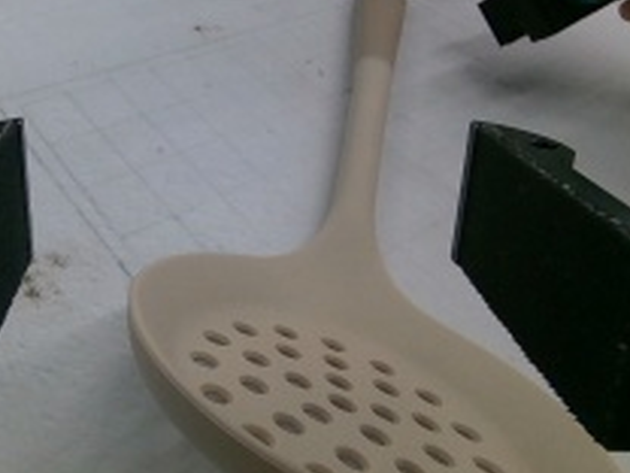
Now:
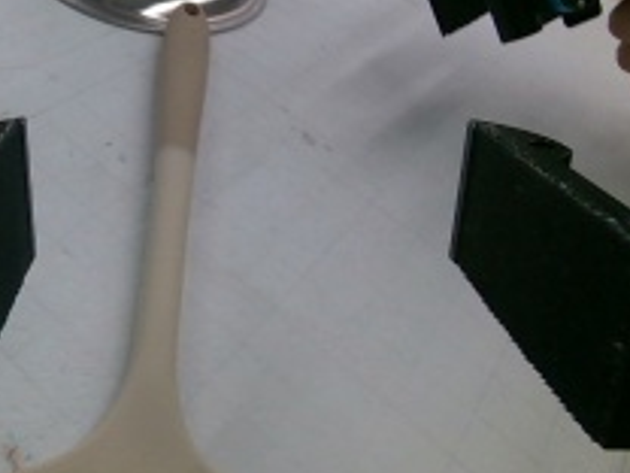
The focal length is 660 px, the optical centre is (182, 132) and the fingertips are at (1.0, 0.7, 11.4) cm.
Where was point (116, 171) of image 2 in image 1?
[316, 81]
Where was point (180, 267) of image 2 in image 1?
[375, 156]
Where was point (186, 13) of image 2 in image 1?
out of view
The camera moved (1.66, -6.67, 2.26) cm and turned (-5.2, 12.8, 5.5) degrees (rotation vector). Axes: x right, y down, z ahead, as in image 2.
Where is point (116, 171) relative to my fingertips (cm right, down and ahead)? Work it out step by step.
Same point in image 1: (316, 81)
Lens distortion: small
Corrected for the turn = (316, 81) rotated by (5.2, -12.8, -5.5) degrees = (159, 16)
Disparity in y = 16 - 171 = -155 px
Pixels from centre = 16 - 132 = -116 px
Depth = (focal length * move down - pixels from centre * move ahead) / disparity = (660 * (-6.67) - (-116) * 2.26) / (-155) = (-4402.2 - (-262.16)) / (-155) = -4140.04 / (-155) = 26.7 cm
Right of the camera = (x - centre x) * depth / focal length = (116 - 182) * 26.7 / 660 = -2.7 cm
Down from the camera = (y - centre y) * depth / focal length = (171 - 132) * 26.7 / 660 = 1.6 cm
Offset = (right, down, depth) - fingertips = (-2.7, 1.6, 26.7) - (1.0, 0.7, 11.4) = (-3.7, 0.9, 15.3) cm
Would closing now pinch that exact spot? no
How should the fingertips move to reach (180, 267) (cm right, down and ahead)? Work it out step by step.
Same point in image 1: (375, 156)
Lens distortion: small
Corrected for the turn = (375, 156) rotated by (5.2, -12.8, -5.5) degrees = (221, 85)
Disparity in y = 85 - 267 = -182 px
Pixels from centre = 85 - 132 = -47 px
Depth = (focal length * move down - pixels from centre * move ahead) / disparity = (660 * (-6.67) - (-47) * 2.26) / (-182) = (-4402.2 - (-106.22)) / (-182) = -4295.98 / (-182) = 23.6 cm
Right of the camera = (x - centre x) * depth / focal length = (180 - 182) * 23.6 / 660 = -0.1 cm
Down from the camera = (y - centre y) * depth / focal length = (267 - 132) * 23.6 / 660 = 4.8 cm
Offset = (right, down, depth) - fingertips = (-0.1, 4.8, 23.6) - (1.0, 0.7, 11.4) = (-1.1, 4.1, 12.2) cm
Would closing now pinch that exact spot? no
